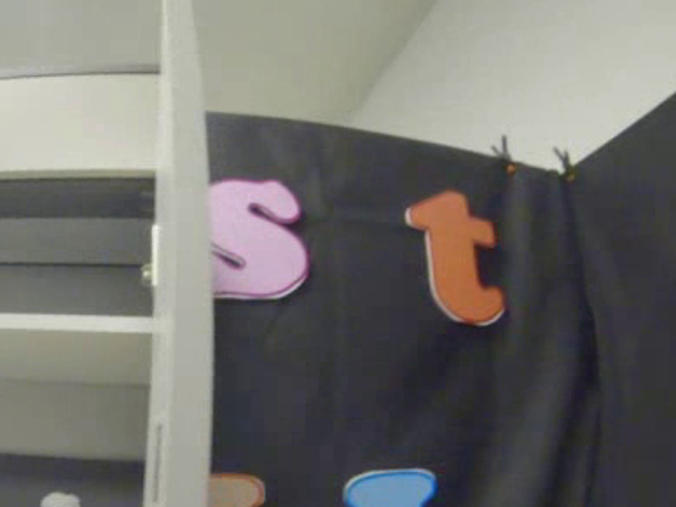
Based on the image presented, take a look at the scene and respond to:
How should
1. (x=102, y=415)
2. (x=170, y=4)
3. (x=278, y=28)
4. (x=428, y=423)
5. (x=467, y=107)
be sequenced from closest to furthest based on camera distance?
(x=170, y=4), (x=102, y=415), (x=428, y=423), (x=467, y=107), (x=278, y=28)

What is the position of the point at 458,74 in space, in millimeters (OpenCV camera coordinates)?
(421, -616, 1644)

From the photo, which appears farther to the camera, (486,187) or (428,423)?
(486,187)

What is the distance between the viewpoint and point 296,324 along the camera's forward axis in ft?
2.682

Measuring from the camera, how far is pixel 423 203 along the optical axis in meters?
0.995

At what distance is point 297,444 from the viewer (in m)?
0.736

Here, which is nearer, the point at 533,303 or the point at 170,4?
the point at 170,4

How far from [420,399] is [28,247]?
0.605 m

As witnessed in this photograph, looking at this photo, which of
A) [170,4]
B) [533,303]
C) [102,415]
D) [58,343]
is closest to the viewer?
[170,4]

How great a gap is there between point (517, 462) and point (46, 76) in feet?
2.865

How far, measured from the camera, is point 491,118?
4.769ft

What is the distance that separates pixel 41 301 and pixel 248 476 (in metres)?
0.396

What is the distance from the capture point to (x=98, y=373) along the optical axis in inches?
23.60

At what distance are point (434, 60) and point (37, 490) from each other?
1790 mm

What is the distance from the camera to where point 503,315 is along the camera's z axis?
93.0 centimetres

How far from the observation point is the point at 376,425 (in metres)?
0.779

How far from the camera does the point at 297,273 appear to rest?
855mm

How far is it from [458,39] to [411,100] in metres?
0.346

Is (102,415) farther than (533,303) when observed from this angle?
No

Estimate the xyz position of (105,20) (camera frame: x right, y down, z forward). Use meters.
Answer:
(-0.701, -0.972, 1.721)

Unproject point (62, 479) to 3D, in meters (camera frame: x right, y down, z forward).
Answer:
(-0.345, 0.336, 0.602)

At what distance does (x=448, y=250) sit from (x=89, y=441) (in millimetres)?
665

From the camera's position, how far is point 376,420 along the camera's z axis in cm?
78.3
